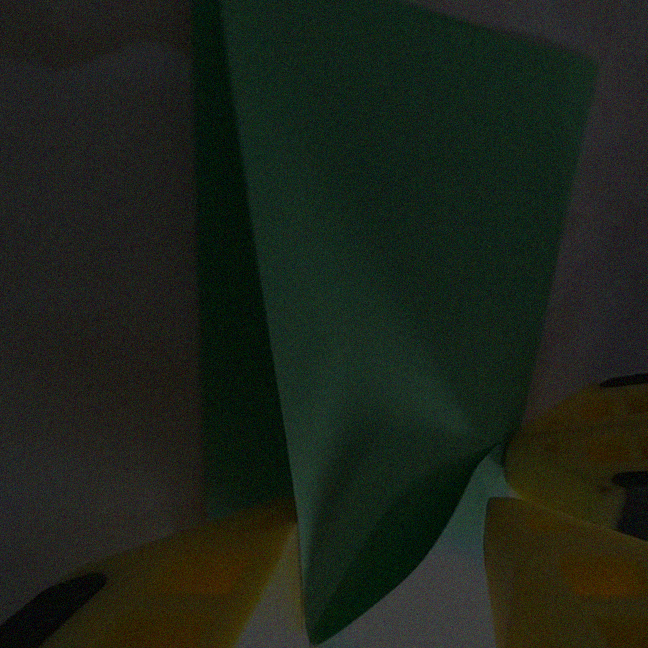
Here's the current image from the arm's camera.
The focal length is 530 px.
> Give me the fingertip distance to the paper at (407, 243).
roughly 0.052m
